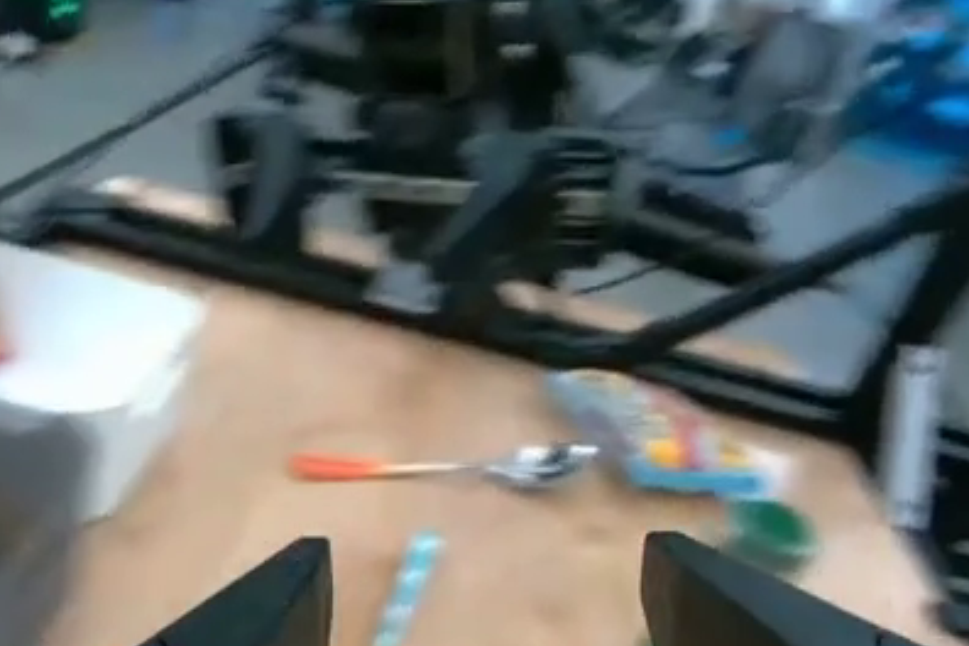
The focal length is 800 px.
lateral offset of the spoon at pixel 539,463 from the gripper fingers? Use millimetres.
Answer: Roughly 78mm right for the spoon at pixel 539,463.
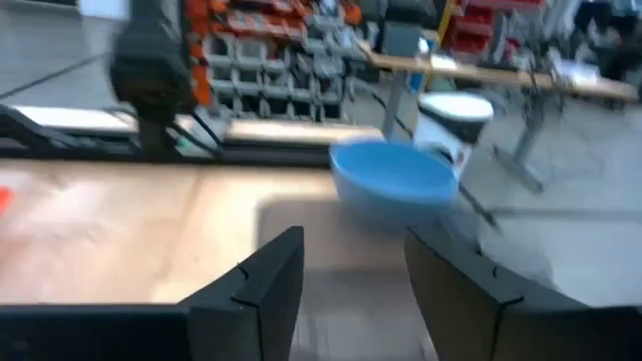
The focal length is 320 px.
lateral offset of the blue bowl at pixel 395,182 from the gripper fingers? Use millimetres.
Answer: Roughly 86mm right for the blue bowl at pixel 395,182.
